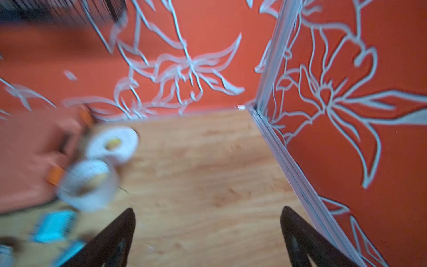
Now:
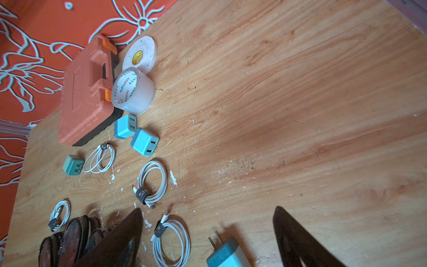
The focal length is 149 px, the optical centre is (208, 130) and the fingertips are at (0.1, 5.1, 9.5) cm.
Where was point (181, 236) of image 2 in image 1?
out of view
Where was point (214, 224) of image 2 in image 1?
out of view
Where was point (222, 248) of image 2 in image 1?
out of view
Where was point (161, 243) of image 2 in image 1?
out of view
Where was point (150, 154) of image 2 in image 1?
out of view
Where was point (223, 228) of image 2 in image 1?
out of view
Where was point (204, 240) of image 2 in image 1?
out of view
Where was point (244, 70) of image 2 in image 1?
[212, 209]
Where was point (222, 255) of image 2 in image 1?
out of view
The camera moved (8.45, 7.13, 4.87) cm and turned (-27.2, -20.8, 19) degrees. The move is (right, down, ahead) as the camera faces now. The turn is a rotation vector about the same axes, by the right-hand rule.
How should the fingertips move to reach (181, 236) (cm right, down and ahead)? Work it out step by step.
Same point in image 1: out of view, so can't triangulate
Depth by eye ≈ 24.1 cm
Right of the camera ≈ -4.4 cm
Down from the camera ≈ 16.0 cm
From the fingertips = (right, down, depth) − fingertips = (-4.4, 16.0, 24.1) − (0.1, 5.1, 9.5) = (-4.5, 10.9, 14.6) cm
Is that point where the fingertips would close? no
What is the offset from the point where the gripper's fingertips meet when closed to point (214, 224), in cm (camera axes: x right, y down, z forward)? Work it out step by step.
Same point in image 1: out of view, so can't triangulate
Depth by eye ≈ 22.3 cm
Right of the camera ≈ 0.9 cm
Down from the camera ≈ 13.1 cm
From the fingertips = (right, down, depth) − fingertips = (0.9, 13.1, 22.3) − (0.1, 5.1, 9.5) = (0.8, 8.0, 12.8) cm
Is that point where the fingertips would close? no
